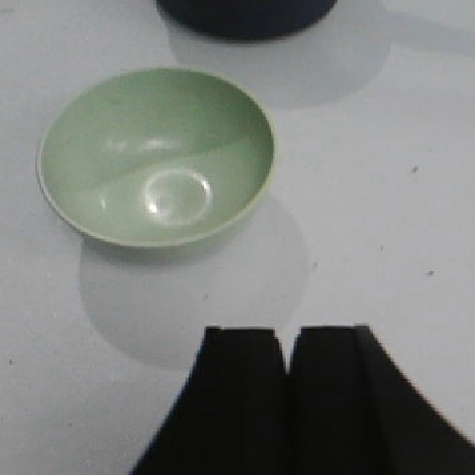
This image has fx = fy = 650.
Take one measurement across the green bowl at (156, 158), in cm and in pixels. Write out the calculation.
Real size ≈ 13.6 cm
Opposite edges: (37, 158), (273, 158)
Apparent size = 273 − 37 = 236 px
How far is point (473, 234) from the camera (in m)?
0.416
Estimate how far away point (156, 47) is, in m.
0.506
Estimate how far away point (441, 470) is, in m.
0.077
